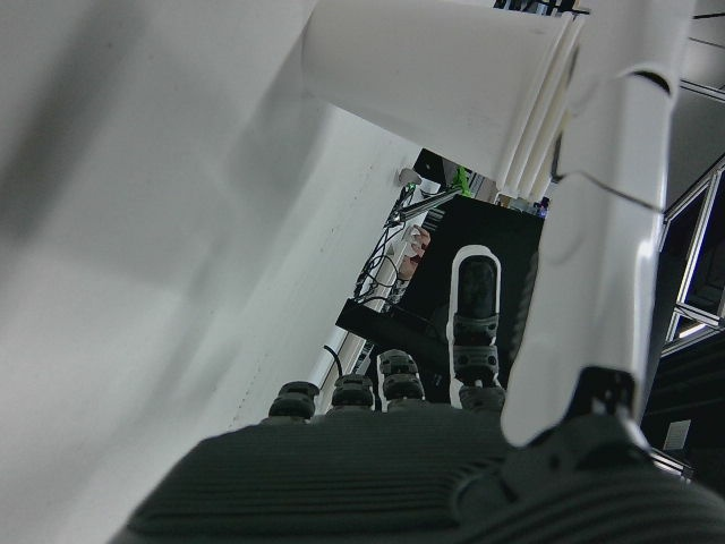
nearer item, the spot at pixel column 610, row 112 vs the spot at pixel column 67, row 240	spot at pixel column 610, row 112
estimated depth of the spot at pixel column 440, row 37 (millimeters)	217
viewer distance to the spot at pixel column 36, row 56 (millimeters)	125
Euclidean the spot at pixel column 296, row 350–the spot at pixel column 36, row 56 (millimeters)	313
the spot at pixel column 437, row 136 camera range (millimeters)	233
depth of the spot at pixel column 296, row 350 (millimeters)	416
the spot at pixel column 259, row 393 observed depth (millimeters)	374
